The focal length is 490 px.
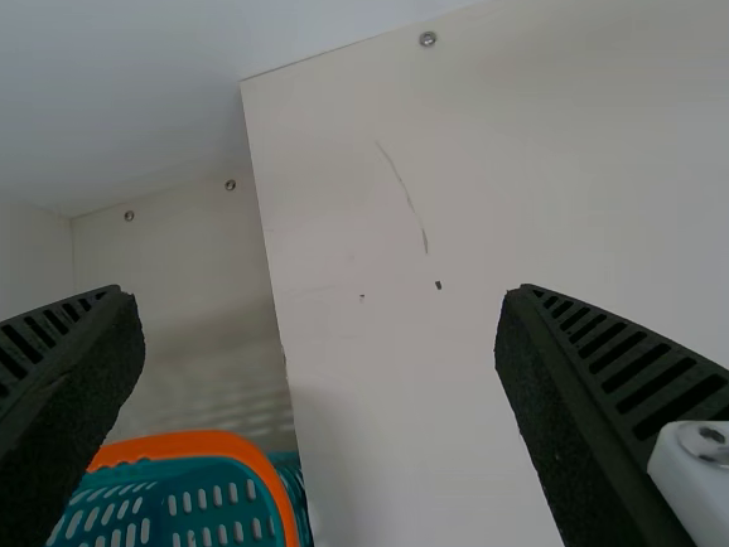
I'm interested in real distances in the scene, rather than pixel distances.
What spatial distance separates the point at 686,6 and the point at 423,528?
17.07 inches

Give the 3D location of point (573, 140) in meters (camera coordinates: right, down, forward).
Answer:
(0.158, -0.101, 0.371)

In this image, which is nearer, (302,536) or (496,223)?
(302,536)

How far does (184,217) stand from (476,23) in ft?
1.293

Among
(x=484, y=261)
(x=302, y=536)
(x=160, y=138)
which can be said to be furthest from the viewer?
(x=160, y=138)

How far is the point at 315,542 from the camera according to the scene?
0.349 m

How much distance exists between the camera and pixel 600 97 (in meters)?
0.373

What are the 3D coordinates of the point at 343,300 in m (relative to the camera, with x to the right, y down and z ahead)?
(-0.016, 0.021, 0.382)

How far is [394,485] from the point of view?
34.7 centimetres

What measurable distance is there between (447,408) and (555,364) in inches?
10.83

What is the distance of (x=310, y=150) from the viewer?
41.6 centimetres

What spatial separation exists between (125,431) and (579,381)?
0.584 m

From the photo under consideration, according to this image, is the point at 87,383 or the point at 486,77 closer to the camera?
the point at 87,383

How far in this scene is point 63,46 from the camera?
36.2 centimetres

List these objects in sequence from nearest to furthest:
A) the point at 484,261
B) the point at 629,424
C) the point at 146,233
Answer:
the point at 629,424 < the point at 484,261 < the point at 146,233

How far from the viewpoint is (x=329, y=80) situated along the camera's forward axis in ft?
1.399

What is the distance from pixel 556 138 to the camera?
14.74 inches

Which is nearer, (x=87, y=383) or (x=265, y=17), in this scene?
(x=87, y=383)

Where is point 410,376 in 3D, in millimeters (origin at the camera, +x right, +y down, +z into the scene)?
(33, 74, 360)

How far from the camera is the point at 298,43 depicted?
16.33 inches

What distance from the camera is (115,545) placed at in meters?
0.392

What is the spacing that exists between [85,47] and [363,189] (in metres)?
0.244

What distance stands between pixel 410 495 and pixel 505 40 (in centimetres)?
36.0
